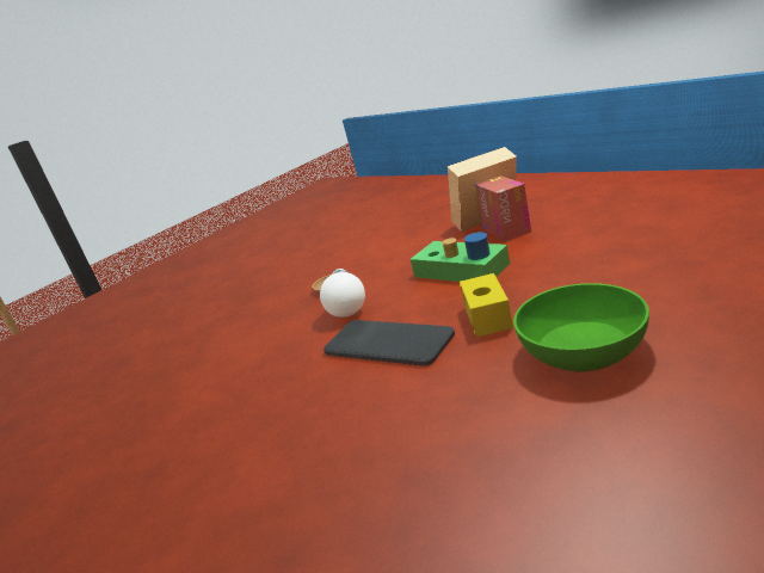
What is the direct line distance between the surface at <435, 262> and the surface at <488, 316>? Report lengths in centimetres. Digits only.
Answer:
17.1
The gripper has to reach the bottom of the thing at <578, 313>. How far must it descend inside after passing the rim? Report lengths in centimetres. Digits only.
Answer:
3.5
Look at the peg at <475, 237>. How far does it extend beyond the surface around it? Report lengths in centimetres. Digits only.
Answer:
2.6
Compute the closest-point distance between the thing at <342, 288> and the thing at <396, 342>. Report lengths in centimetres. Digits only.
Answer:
1.4
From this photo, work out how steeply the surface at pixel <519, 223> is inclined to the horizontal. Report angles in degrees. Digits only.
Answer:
90
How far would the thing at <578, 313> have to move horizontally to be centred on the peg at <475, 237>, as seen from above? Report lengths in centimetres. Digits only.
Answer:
22.5
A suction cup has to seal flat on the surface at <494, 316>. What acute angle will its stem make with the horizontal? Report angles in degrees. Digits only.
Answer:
0
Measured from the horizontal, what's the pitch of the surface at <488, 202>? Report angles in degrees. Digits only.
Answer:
90
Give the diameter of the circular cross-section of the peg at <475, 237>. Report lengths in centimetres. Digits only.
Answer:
2.9
